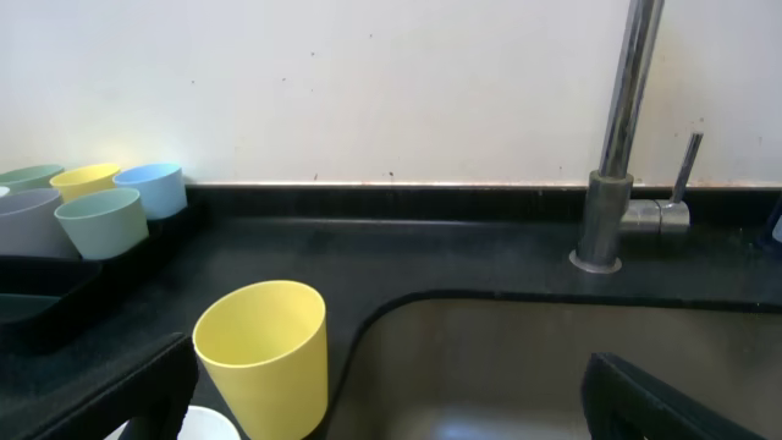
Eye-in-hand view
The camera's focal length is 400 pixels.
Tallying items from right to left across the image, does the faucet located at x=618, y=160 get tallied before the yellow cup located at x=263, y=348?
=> yes
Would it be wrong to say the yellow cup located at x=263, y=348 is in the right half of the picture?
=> yes
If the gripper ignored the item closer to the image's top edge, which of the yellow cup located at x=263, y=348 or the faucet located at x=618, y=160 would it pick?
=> the yellow cup
